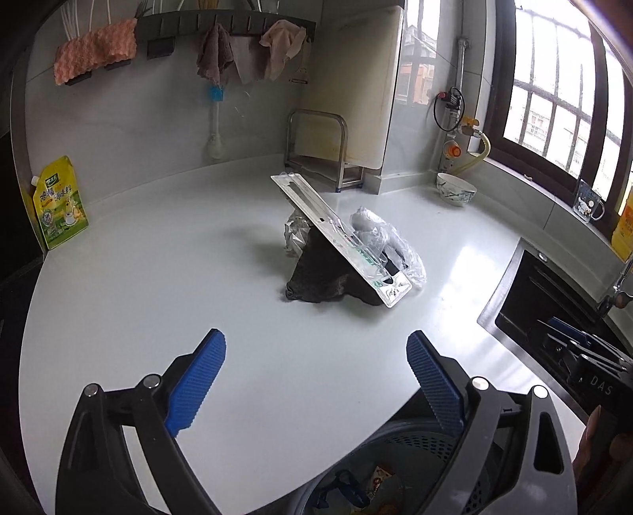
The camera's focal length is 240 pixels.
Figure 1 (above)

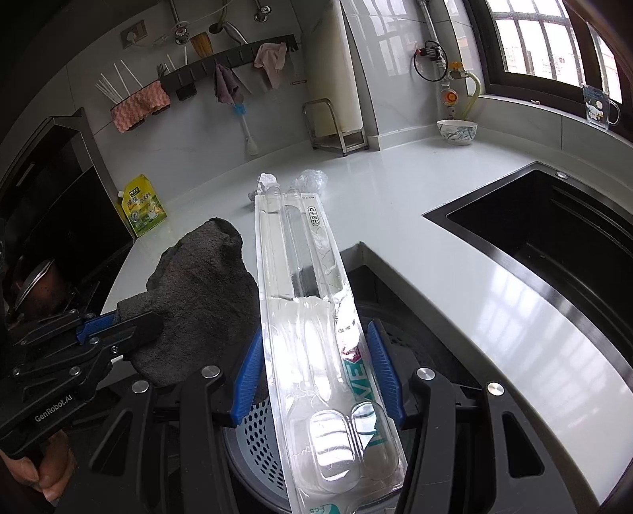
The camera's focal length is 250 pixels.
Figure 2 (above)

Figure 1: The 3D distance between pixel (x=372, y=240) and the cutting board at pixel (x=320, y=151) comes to 12.5 inches.
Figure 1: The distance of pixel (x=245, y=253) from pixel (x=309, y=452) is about 10.0 inches.
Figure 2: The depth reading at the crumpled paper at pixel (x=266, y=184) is 17.4 inches.
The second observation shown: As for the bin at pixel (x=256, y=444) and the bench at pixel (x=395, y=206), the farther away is the bench.
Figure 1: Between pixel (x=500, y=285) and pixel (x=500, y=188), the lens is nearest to pixel (x=500, y=285).
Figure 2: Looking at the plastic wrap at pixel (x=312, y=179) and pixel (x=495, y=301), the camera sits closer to pixel (x=495, y=301).
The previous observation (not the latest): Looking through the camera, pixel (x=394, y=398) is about 7.1 inches away.
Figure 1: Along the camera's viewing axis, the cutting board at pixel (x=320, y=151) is 20.1 inches out.
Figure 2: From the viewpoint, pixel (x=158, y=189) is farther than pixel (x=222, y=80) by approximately 5.5 inches.
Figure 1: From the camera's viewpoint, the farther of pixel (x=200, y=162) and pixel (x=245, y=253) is pixel (x=200, y=162).
